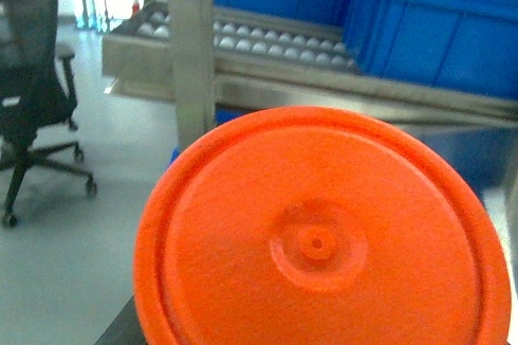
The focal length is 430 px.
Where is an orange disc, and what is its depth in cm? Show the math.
Pixel: (320, 271)
Opposite edges: (134, 260), (503, 260)
Span in pixels = 503 - 134 = 369 px
True span ≈ 5.5 cm
Depth = focal length × true span / span in pixels = 430 × 5.5 / 369 = 6.4 cm
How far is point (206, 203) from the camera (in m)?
0.064
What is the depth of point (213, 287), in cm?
6.3
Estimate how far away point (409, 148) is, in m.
0.065
